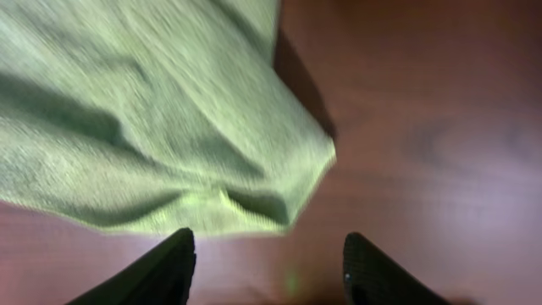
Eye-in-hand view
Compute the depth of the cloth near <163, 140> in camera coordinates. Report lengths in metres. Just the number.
0.189
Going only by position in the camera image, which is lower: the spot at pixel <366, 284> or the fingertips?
the spot at pixel <366, 284>
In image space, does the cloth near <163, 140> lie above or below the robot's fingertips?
above
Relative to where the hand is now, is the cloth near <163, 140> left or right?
left
